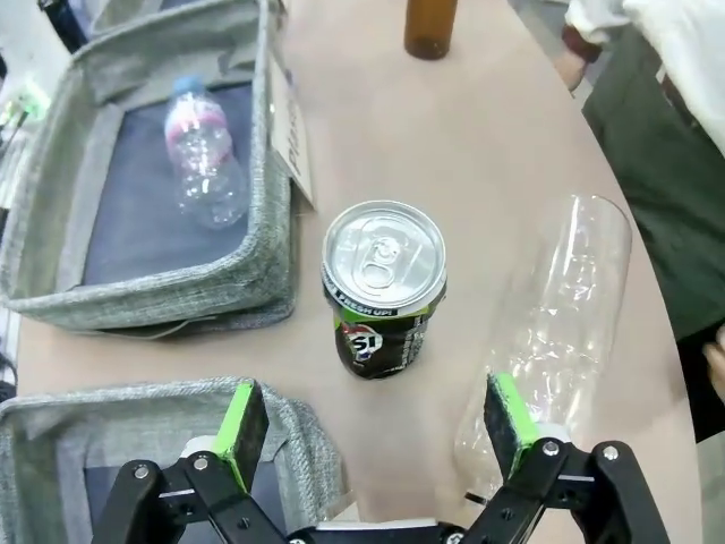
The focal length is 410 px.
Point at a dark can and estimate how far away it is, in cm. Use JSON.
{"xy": [383, 248], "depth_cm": 17.8}
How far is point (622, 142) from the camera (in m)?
0.354
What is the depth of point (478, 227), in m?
0.329
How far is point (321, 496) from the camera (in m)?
0.186
